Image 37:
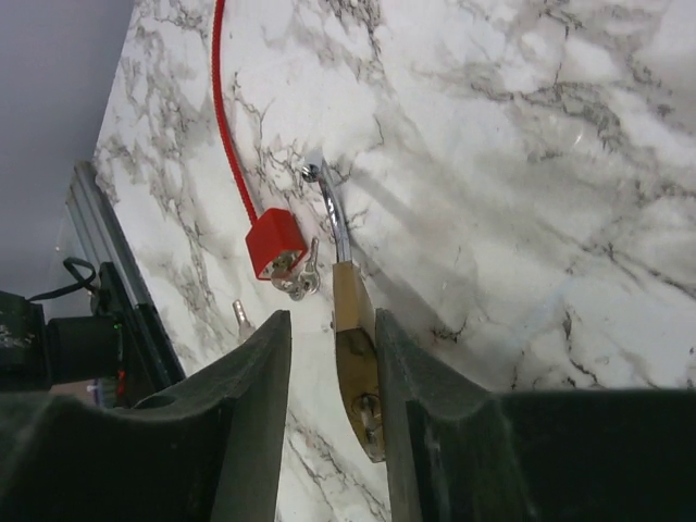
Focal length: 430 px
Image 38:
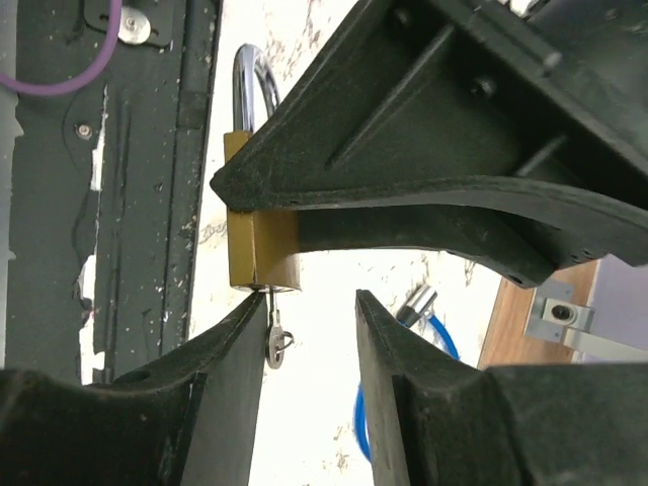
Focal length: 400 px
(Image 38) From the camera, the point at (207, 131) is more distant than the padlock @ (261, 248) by ten inches.
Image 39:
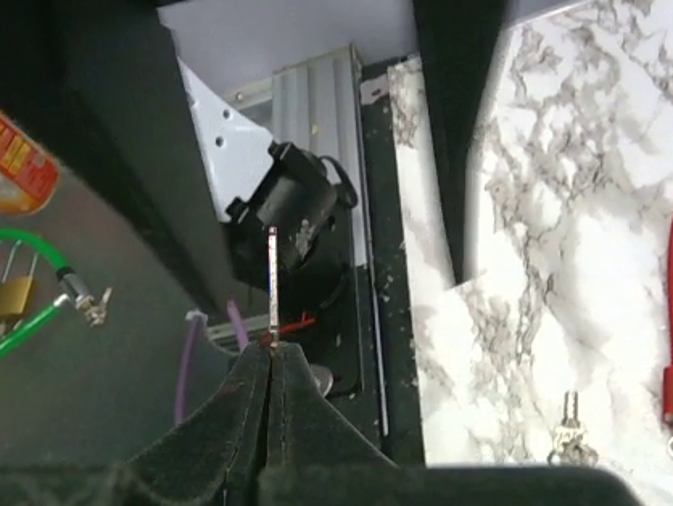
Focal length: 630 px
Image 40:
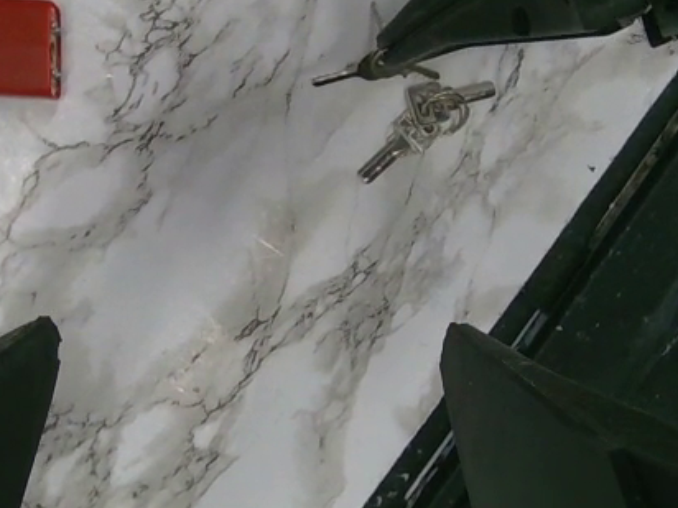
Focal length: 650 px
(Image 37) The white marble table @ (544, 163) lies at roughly six inches from the camera.
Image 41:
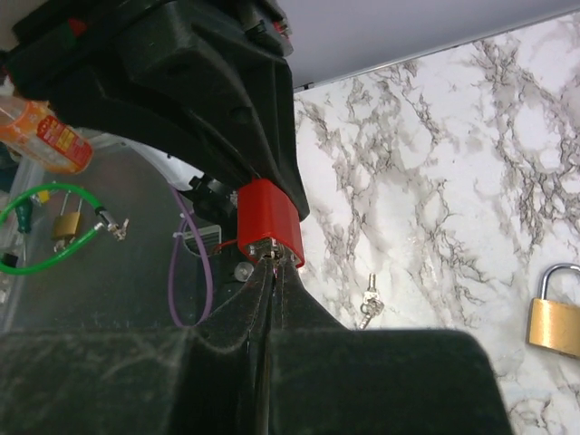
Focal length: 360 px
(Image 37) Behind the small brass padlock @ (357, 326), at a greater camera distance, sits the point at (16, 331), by eight inches.
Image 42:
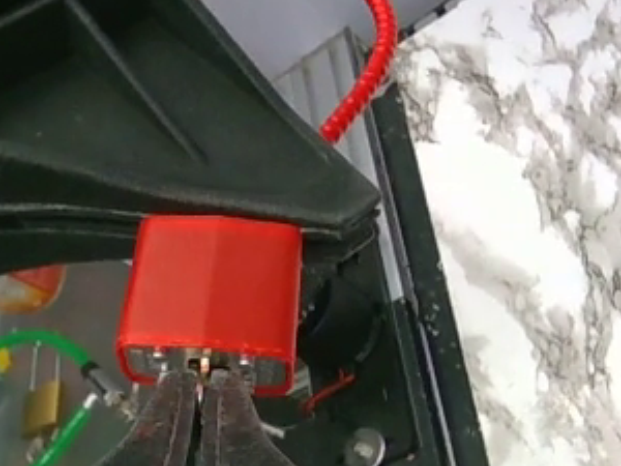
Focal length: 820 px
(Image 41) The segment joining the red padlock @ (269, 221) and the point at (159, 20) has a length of three inches.
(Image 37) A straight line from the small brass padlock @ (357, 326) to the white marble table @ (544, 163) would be four inches long.
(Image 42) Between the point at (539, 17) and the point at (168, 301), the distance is twenty-one inches.
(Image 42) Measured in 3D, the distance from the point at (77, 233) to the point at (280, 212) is two inches.
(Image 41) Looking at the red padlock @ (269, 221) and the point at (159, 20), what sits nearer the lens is the point at (159, 20).
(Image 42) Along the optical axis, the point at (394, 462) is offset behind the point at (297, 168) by fourteen inches.
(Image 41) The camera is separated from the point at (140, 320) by twenty-one inches.
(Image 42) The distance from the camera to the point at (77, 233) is seven inches.
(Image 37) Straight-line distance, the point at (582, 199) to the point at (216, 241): ten inches.
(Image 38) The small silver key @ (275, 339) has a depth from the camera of six inches.
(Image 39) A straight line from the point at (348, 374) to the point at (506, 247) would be six inches long.
